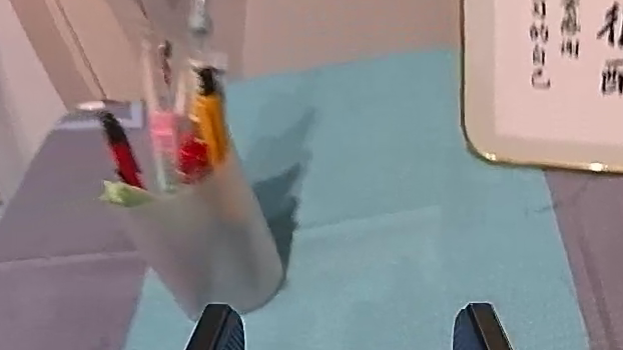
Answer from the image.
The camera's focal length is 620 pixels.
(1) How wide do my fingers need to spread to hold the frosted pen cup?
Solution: 6 cm
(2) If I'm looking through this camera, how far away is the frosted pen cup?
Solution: 29 cm
